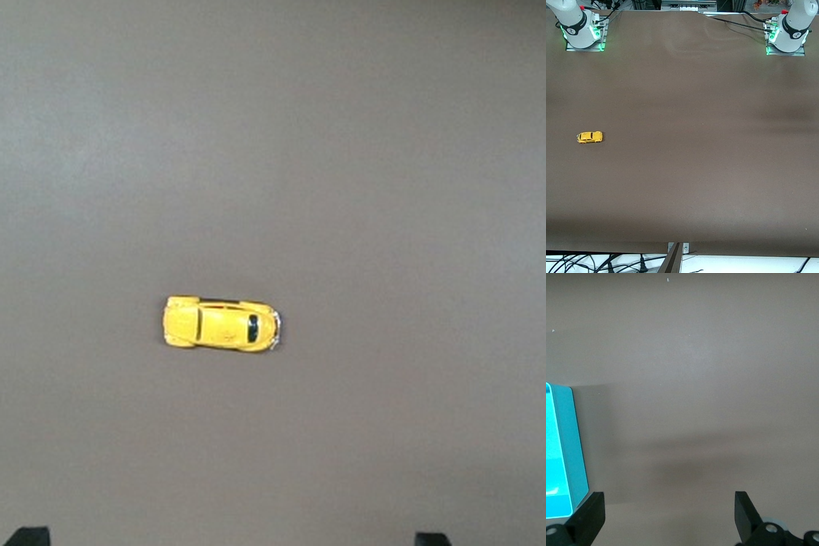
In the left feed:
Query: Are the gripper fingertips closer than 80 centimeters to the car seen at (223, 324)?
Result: Yes.
